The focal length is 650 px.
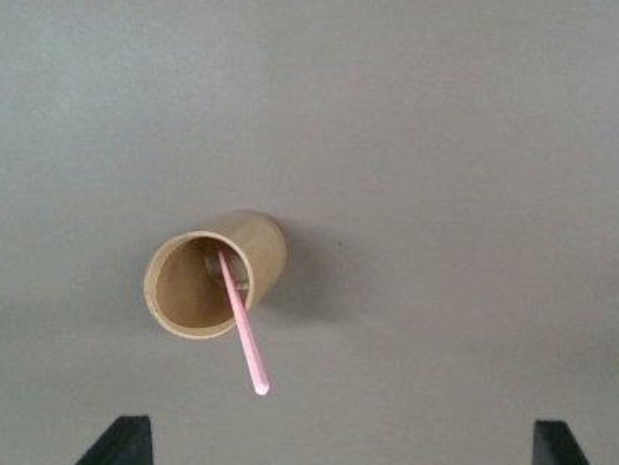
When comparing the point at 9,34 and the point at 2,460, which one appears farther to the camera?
the point at 2,460

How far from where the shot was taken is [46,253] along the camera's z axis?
63.4 centimetres

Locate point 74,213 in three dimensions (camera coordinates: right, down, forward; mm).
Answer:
(-213, -18, 623)

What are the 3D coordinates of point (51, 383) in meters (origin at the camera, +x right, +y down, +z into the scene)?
(-0.242, 0.143, 0.655)

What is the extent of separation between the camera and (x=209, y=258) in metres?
0.596

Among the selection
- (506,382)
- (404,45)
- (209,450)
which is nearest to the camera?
(404,45)

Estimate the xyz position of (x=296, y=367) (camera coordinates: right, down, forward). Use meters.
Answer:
(-0.010, 0.125, 0.615)

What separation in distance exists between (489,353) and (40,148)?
0.450 metres

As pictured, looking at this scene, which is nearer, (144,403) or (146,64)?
(146,64)

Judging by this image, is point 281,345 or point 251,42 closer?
point 251,42

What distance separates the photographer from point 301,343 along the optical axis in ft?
2.003

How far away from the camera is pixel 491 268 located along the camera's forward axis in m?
0.571

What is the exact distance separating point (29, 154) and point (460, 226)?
0.397 meters

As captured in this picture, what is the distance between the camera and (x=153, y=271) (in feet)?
1.608

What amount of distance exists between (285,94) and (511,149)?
0.205 m

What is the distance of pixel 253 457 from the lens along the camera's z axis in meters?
0.637

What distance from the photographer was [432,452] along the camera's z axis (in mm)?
609

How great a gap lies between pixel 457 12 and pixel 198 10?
22.7 cm

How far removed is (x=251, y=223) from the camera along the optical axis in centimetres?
55.7

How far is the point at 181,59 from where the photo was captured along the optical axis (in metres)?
0.584

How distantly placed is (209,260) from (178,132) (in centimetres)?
11.7

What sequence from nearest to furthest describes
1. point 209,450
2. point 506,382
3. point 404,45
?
point 404,45 < point 506,382 < point 209,450

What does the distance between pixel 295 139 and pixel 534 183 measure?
0.216 m
